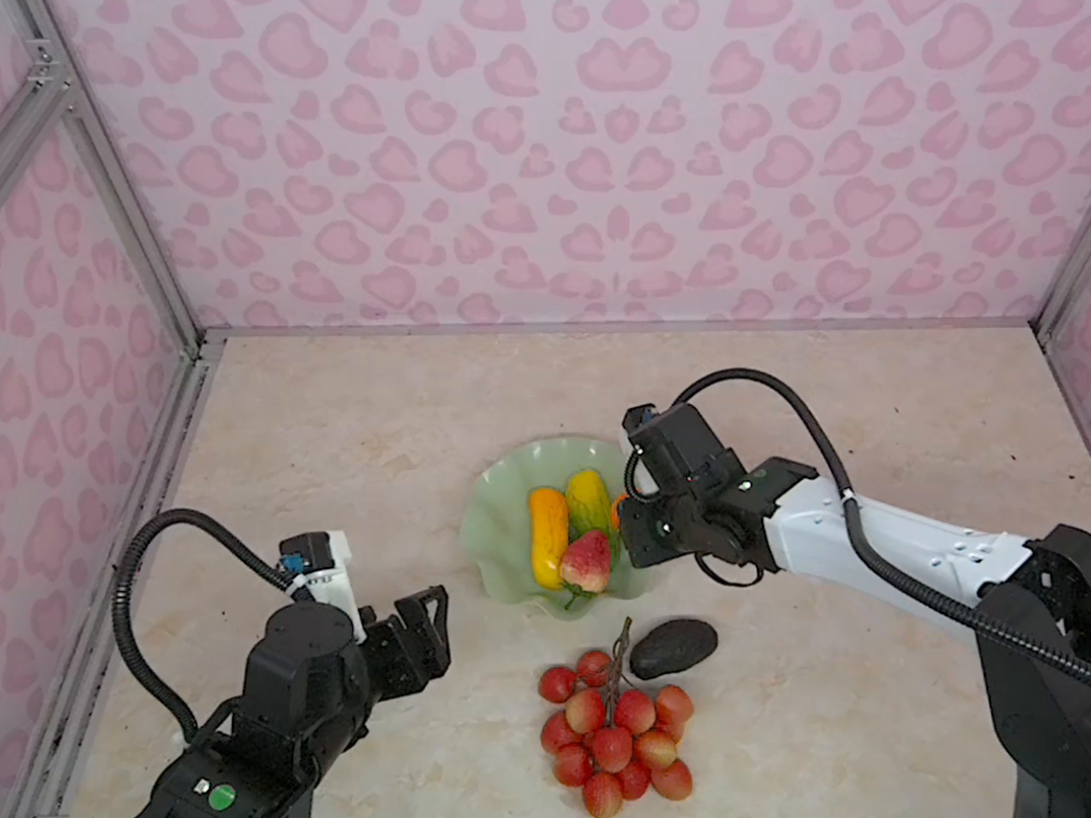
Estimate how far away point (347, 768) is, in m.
0.857
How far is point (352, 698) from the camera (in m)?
0.610
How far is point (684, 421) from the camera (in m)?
0.734
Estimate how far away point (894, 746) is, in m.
0.875
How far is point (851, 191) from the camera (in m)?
1.113
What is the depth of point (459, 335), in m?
1.236
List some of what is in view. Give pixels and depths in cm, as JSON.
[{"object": "left aluminium frame strut", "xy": [39, 93], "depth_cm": 90.9}]
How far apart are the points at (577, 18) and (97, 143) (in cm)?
55.4
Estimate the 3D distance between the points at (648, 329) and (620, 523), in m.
0.463
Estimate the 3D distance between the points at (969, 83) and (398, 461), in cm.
78.7
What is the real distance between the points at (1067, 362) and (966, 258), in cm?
21.6
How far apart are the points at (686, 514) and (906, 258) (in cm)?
62.4
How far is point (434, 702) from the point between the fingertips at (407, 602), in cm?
16.6
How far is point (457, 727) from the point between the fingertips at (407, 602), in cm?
17.4
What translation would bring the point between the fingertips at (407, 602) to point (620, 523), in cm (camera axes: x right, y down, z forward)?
19.0, -6.4, 4.6
